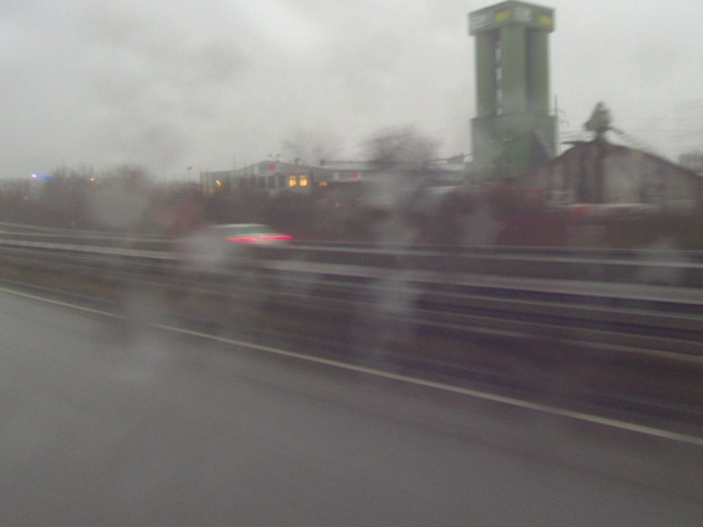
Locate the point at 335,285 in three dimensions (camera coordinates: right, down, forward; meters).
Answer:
(-0.19, 0.27, 8.72)

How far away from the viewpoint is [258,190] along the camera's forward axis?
51.7 metres

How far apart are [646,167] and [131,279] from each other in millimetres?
65304

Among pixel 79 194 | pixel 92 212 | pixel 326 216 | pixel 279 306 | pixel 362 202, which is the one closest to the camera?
pixel 279 306

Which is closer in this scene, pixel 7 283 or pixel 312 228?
pixel 7 283

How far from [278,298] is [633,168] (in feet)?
221

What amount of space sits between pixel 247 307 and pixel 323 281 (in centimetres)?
190

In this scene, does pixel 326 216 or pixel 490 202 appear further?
pixel 326 216

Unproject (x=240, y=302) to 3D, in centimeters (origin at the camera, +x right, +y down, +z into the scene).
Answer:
(-175, 59, 1121)

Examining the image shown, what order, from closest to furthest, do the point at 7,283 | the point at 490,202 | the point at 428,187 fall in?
1. the point at 7,283
2. the point at 490,202
3. the point at 428,187

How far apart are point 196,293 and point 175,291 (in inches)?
24.7

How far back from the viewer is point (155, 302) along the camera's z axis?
12.3 metres

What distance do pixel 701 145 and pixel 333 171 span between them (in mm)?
25860

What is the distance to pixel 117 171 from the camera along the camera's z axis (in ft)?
230

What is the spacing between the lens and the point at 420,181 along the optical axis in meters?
34.0

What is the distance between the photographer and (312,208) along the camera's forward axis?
148ft

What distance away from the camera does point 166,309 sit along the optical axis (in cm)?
1180

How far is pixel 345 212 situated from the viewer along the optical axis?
40951mm

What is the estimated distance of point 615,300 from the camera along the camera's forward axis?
6664 millimetres

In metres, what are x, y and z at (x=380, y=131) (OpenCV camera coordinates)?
(1.64, -7.11, 36.79)

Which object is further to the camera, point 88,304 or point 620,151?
point 620,151

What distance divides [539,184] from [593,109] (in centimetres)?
4594

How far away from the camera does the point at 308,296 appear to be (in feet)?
30.2
